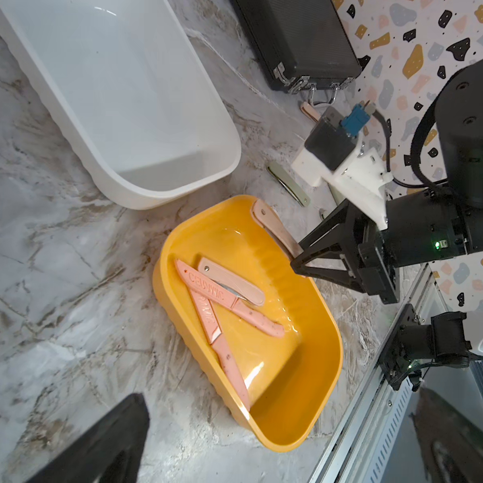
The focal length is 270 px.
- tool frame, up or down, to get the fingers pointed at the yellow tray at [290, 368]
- Down
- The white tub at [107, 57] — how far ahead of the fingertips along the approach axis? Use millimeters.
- ~301 millimeters
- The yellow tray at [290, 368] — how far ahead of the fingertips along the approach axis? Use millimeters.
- ~194 millimeters
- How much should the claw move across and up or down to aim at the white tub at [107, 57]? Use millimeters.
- Left by 195 millimeters / up by 132 millimeters
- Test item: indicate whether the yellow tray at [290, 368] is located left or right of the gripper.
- Right
